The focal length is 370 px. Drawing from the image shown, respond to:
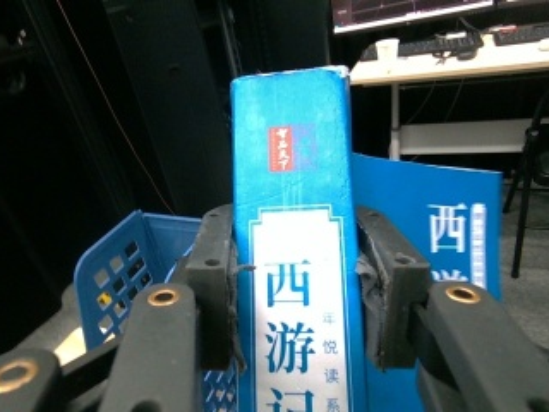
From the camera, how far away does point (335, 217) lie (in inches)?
3.54

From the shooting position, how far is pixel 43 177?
1315 millimetres

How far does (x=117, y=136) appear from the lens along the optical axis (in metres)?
1.365

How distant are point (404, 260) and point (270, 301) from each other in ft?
0.103

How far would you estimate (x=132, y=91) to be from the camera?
51.08 inches

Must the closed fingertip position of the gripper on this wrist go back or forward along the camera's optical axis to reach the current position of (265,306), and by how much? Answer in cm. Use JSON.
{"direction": "back", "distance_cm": 2.5}

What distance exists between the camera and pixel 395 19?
1.502 metres

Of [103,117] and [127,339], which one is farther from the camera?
[103,117]

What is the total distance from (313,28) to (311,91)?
159.8 centimetres

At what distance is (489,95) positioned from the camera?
1.718 meters

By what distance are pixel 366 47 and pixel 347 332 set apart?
1.702 metres

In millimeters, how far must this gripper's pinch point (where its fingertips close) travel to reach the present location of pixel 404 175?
61

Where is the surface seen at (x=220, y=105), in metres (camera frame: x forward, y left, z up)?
(1.435, 0.210, 0.388)

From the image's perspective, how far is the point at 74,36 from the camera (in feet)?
3.858

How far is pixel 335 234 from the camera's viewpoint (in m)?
0.089

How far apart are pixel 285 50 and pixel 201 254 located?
1.791m

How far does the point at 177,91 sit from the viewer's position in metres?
1.351

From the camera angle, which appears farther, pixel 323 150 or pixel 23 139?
pixel 23 139

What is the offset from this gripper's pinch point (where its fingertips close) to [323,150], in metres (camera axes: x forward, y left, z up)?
(-0.020, -0.008, 0.020)

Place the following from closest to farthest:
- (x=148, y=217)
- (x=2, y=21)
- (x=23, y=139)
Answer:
(x=148, y=217) → (x=2, y=21) → (x=23, y=139)

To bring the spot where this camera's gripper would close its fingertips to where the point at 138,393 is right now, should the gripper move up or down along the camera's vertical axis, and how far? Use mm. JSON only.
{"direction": "down", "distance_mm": 18}

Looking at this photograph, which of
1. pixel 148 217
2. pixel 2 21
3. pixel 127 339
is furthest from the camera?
pixel 2 21

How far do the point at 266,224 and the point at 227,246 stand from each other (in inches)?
0.51

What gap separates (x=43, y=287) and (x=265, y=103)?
62.47 inches

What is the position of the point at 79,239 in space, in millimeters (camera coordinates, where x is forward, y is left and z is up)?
(1489, 796, -137)

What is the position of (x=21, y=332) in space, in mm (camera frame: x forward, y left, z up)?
(1317, 924, -461)
